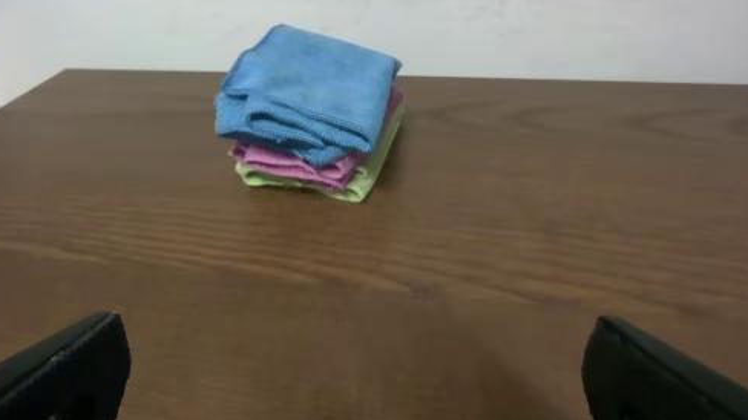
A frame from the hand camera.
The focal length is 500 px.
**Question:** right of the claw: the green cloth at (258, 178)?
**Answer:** No

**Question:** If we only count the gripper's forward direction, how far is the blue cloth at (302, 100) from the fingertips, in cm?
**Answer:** ~28.6 centimetres

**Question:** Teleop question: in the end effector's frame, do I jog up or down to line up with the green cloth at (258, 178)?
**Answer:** Down

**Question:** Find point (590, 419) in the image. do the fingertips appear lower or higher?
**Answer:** Higher

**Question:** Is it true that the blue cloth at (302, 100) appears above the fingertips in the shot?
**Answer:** Yes

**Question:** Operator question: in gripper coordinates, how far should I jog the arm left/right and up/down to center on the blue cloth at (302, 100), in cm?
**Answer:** Left by 3.7 centimetres / down by 5.0 centimetres

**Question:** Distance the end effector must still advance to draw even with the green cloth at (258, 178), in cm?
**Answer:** ~30.6 centimetres

